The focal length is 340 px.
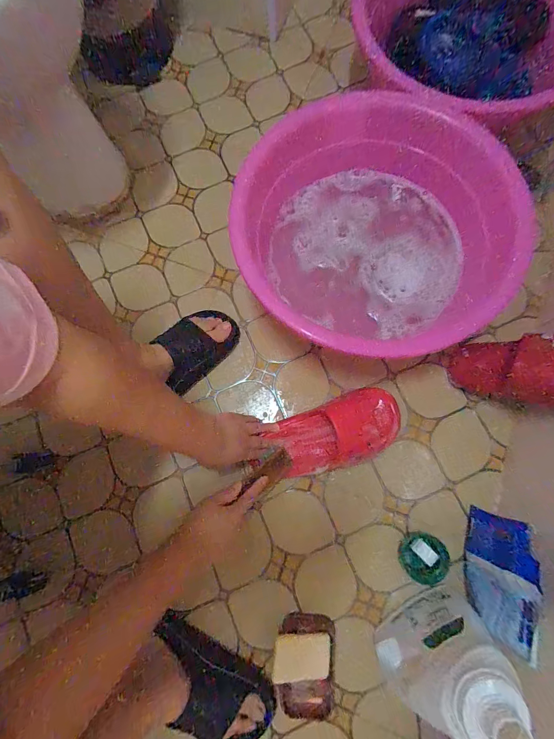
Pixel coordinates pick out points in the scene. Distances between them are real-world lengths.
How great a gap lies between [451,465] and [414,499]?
0.089 m

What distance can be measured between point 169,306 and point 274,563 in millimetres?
501

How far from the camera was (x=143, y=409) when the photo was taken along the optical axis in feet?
1.820

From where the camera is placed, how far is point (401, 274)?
2.024 feet

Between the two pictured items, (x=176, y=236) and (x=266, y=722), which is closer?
(x=266, y=722)

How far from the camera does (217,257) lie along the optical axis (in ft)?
2.264

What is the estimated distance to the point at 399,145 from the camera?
2.021 ft

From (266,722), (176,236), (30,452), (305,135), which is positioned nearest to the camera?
(30,452)

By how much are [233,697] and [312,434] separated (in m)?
0.387

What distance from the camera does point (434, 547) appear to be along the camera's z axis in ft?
1.727

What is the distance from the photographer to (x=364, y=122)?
60.1 cm

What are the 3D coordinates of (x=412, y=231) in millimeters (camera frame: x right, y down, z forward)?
(251, -254, 633)

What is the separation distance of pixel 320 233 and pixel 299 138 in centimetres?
16.3

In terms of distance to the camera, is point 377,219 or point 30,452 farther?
point 377,219

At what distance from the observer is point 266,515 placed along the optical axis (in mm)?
570

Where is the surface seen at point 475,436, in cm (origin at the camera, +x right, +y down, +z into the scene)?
(34.5, 11.6, 59.4)

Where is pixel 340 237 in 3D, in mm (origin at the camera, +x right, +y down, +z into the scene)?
(119, -248, 642)

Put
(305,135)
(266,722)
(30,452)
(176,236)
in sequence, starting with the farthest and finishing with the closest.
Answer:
(176,236) > (305,135) > (266,722) > (30,452)

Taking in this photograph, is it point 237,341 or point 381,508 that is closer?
point 381,508

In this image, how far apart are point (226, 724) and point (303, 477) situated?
0.345 m

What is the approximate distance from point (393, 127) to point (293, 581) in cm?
79.5

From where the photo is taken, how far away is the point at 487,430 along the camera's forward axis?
1.934 ft

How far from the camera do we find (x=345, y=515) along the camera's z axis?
571mm
